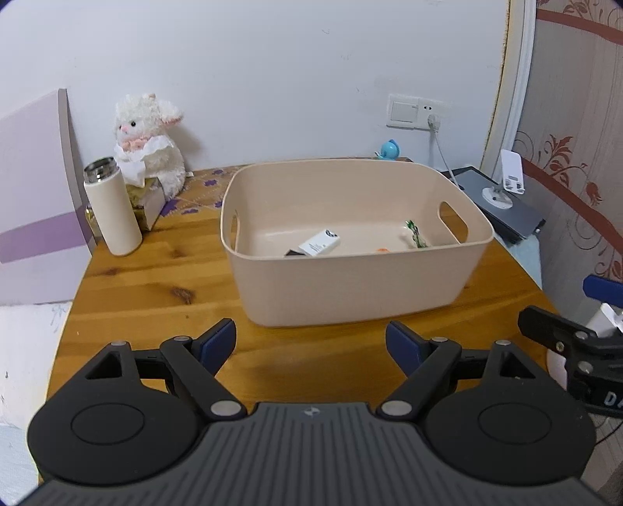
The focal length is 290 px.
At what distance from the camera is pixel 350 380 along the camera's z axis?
276 millimetres

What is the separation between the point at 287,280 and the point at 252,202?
0.636 feet

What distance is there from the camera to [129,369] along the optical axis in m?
0.070

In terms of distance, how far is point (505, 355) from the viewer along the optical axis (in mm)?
78

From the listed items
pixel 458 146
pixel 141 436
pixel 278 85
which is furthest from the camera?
pixel 458 146

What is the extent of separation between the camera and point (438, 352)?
0.286 ft

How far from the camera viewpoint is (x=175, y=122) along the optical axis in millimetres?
489

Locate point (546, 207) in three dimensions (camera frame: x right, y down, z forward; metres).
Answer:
(0.711, -0.140, 0.659)

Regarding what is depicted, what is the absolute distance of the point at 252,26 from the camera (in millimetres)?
464

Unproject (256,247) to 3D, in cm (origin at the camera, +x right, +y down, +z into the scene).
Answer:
(-8.3, -1.0, 42.5)

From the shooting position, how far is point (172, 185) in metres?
0.531

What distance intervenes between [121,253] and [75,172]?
0.361 meters

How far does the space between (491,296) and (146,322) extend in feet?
1.565

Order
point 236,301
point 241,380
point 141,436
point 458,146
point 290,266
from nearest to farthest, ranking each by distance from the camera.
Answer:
point 141,436, point 290,266, point 241,380, point 236,301, point 458,146

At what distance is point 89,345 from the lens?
276mm

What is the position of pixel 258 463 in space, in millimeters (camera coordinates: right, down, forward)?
(-10, 39, 43)

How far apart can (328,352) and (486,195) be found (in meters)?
0.657

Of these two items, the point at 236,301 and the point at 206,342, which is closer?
the point at 206,342

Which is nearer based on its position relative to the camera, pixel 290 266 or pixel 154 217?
pixel 290 266

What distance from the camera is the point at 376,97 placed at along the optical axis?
637 mm

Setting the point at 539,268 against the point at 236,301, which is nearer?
the point at 236,301

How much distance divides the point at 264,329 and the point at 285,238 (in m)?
0.164

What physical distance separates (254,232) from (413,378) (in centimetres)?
38.5
